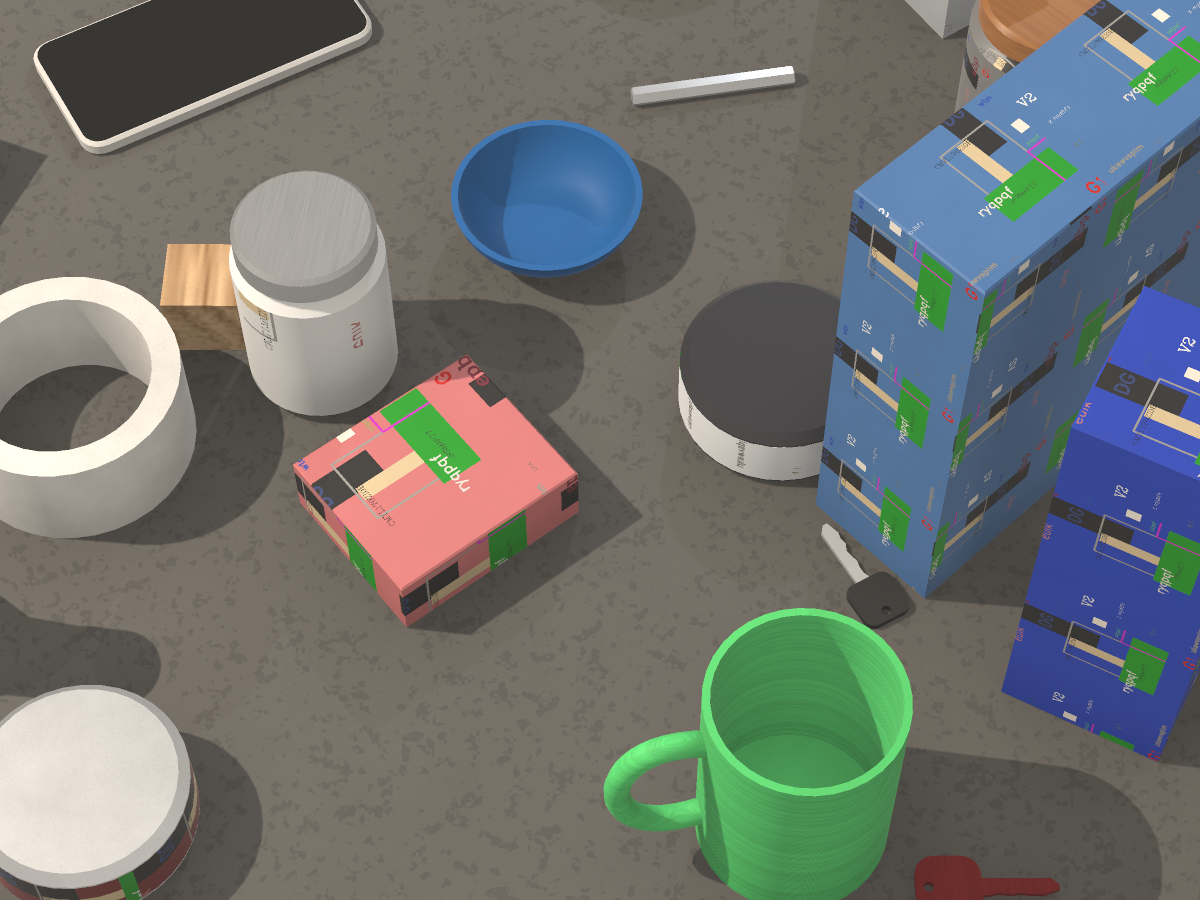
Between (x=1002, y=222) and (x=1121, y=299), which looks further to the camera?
(x=1121, y=299)

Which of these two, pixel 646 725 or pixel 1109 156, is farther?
pixel 646 725

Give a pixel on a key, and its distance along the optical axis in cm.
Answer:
[867,587], 107.2 cm

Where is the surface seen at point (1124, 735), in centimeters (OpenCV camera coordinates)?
(20.6, 11.2, 102.7)

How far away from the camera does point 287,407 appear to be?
111.6 centimetres

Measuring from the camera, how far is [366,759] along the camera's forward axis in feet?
3.39

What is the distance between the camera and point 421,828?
101.8cm

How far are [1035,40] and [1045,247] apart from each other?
214mm

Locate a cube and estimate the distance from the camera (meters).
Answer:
(201, 298), 1.116 meters

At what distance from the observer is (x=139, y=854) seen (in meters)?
0.98

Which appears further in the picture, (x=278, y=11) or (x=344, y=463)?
(x=278, y=11)

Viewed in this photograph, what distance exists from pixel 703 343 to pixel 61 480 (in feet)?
0.89

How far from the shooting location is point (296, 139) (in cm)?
120.6

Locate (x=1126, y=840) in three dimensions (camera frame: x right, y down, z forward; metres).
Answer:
(0.204, 0.151, 1.013)

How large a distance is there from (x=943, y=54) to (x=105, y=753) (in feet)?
1.70

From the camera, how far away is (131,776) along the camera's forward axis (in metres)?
0.99

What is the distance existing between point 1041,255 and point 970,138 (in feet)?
0.17

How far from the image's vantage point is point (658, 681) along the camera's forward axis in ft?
3.45

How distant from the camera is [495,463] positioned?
3.517ft
